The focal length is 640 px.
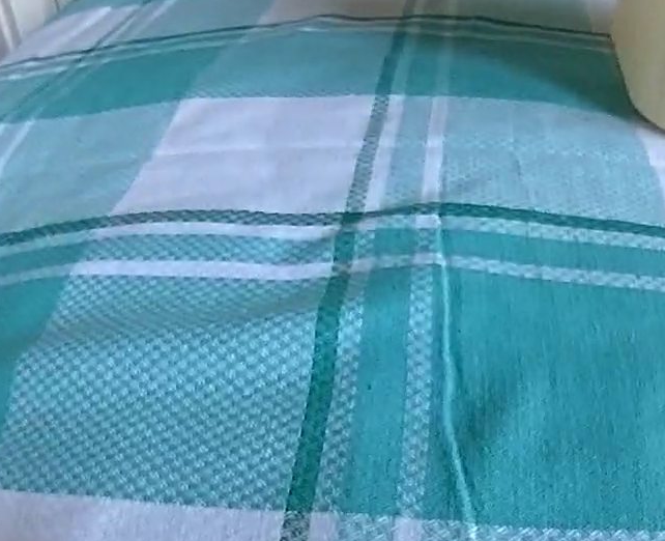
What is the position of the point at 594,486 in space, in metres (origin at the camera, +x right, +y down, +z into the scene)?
(0.053, 0.042, 0.116)

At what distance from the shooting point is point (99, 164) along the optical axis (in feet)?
0.76

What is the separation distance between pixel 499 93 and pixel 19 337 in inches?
7.52

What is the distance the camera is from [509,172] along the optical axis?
20.0 centimetres

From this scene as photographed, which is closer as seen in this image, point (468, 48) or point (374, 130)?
point (374, 130)

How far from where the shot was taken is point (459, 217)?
0.18m

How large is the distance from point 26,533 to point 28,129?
0.20 meters

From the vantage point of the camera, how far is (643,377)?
13.5cm

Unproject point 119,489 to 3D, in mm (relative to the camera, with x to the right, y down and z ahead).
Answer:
(-47, 45, 126)

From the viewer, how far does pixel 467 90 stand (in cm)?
24.5

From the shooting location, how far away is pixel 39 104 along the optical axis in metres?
0.29

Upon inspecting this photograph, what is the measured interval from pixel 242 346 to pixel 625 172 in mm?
137

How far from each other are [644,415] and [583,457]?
0.065ft

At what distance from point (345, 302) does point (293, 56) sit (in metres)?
0.16

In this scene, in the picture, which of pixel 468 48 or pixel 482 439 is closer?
pixel 482 439

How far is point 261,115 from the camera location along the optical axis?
24.1cm

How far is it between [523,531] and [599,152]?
5.69 inches

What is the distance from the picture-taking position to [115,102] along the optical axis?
0.27 metres

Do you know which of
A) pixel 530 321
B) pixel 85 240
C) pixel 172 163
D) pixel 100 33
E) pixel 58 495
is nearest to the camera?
pixel 58 495

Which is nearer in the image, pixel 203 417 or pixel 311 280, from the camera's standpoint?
pixel 203 417

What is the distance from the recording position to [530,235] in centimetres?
17.5

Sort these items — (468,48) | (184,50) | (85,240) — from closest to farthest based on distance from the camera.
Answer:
(85,240) < (468,48) < (184,50)

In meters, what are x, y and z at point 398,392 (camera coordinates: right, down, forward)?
(0.014, 0.027, 0.138)
